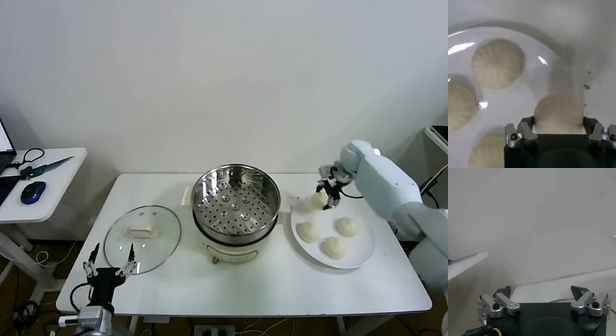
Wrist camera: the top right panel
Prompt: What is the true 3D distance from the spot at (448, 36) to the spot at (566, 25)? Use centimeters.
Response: It comes to 21.4 cm.

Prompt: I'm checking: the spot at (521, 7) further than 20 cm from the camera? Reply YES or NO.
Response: YES.

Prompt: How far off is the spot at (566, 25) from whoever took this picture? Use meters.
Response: It's roughly 0.298 m from the lens.

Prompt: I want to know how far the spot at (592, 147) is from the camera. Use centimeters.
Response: It's roughly 13.9 cm from the lens.

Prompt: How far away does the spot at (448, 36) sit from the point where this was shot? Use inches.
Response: About 10.5 in from the camera.

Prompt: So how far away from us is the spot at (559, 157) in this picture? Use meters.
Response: Somewhere near 0.125 m.

